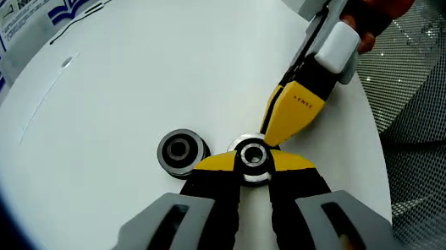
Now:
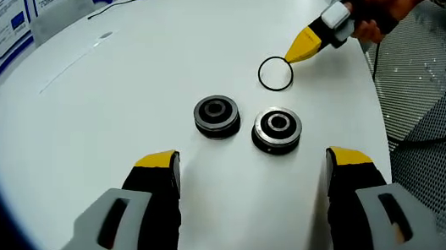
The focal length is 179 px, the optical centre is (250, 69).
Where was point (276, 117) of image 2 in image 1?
[250, 149]
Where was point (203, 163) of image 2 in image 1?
hidden
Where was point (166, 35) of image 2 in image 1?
[122, 52]
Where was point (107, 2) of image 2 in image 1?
[70, 17]
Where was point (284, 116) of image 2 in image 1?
[259, 146]
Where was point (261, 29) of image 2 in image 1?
[221, 27]
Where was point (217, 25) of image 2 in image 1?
[173, 31]
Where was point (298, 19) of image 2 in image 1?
[263, 8]
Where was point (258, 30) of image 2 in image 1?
[218, 29]
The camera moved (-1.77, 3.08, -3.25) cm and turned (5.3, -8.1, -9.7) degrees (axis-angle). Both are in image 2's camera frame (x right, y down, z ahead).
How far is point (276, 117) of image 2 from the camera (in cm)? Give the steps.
Same point in image 1: (250, 149)
Lens distortion: too large to triangulate
Depth by eye ≈ 15.2 cm
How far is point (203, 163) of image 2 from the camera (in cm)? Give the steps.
Same point in image 1: hidden, so can't triangulate
Depth by eye ≈ 13.3 cm
